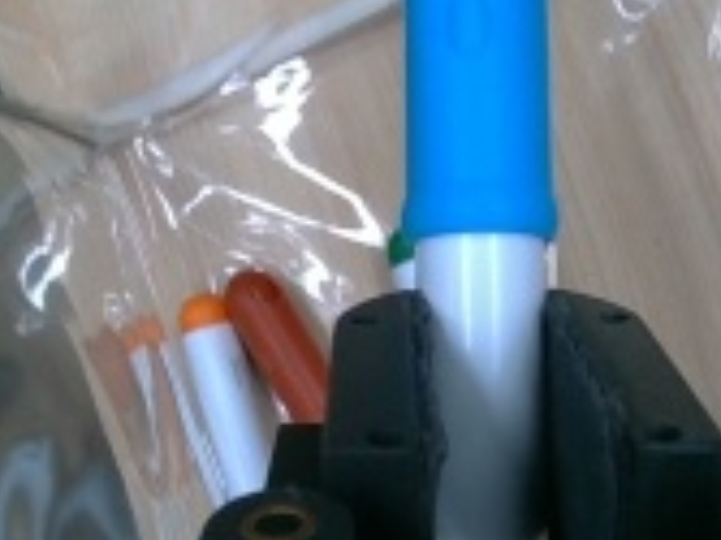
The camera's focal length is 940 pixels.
Point (71,179) is at a depth of 27 centimetres.
The distance separating point (71,179) and point (485,196) is roughly 19 centimetres.
Looking at point (66,105) and point (295,529), the camera sits closer to point (295,529).
The depth of point (649,252) is 24 centimetres.
In camera coordinates, point (53,395) has a depth of 27 centimetres.
Point (515,529) lies at a distance from point (53,395) of about 20 centimetres.
distance from point (66,105) to point (649,252) is roughly 17 centimetres
